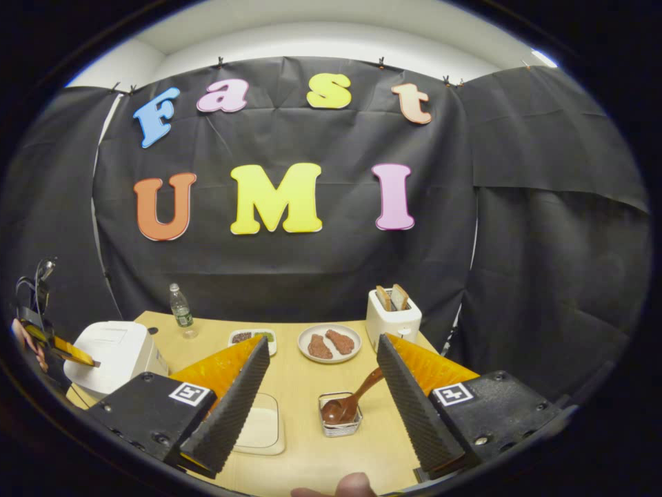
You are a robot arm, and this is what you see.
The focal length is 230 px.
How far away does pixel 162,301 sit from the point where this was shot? Maybe 75.9 cm.
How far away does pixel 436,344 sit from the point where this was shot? Maybe 105.8 cm.
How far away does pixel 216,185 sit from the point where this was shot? Maybe 75.9 cm.
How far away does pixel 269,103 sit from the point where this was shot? Maybe 74.6 cm.
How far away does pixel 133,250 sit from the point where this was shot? Maybe 68.3 cm.
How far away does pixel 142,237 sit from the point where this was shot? Maybe 69.2 cm.
